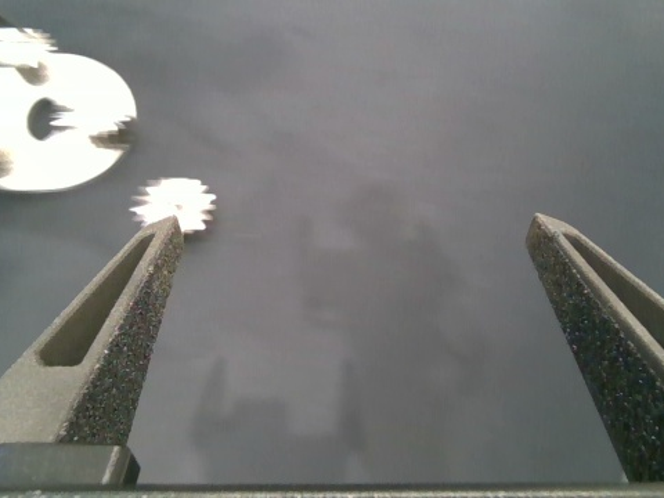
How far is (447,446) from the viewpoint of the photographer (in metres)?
0.369

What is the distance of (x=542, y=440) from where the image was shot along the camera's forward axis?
0.382m

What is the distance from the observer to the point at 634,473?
0.276 feet

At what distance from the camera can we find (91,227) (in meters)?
0.375

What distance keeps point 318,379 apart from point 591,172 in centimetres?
34.2

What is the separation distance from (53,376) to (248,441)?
1.002ft

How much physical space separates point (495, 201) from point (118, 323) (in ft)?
1.345

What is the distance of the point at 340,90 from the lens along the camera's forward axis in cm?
44.8

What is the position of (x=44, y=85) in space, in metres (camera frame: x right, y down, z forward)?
(-0.261, -0.149, 0.395)

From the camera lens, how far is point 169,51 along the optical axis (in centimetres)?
43.3

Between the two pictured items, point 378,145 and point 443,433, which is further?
point 378,145

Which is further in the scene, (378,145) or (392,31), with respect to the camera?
(392,31)

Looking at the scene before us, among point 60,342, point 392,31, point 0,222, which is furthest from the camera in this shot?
point 392,31

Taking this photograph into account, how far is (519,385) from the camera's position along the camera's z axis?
39.2 cm

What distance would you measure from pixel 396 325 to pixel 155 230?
11.95 inches

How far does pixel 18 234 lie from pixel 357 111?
32.4 cm

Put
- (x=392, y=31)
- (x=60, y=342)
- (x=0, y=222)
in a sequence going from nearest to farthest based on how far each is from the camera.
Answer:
1. (x=60, y=342)
2. (x=0, y=222)
3. (x=392, y=31)

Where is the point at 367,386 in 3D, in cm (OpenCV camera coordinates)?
(2.9, 11.4, 37.3)

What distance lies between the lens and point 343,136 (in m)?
0.434

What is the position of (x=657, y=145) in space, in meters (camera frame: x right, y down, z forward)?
(0.342, -0.108, 0.483)

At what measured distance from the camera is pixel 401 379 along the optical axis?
14.91 inches

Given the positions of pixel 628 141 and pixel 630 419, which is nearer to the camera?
pixel 630 419

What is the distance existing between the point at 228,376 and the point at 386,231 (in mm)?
187
